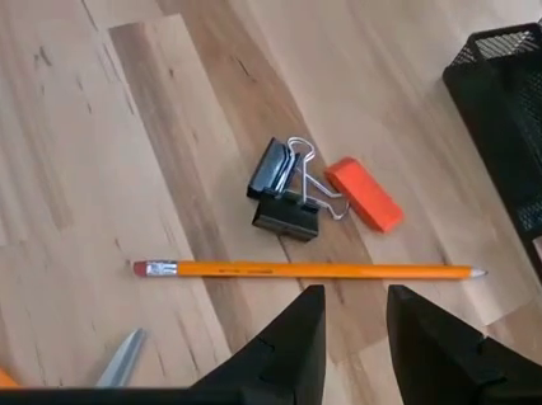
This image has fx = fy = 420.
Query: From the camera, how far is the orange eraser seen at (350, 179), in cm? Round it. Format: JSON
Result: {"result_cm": 24}
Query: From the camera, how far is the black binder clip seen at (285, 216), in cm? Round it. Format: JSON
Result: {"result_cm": 22}
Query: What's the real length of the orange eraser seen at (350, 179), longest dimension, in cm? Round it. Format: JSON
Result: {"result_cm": 5}
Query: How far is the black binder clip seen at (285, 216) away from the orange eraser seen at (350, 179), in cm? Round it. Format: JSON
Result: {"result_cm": 5}
